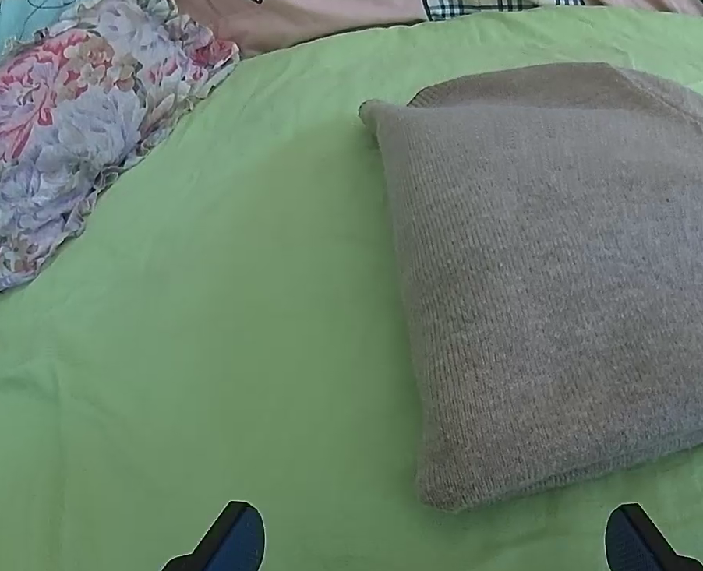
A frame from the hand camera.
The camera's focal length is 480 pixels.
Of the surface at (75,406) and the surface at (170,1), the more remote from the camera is the surface at (170,1).
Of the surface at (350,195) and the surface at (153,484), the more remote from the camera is the surface at (350,195).
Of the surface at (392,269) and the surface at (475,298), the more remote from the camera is the surface at (392,269).
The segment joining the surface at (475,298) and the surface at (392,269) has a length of 9.9 centimeters.
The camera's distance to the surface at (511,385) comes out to 14.2 centimeters.
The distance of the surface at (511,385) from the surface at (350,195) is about 21.1 centimeters.
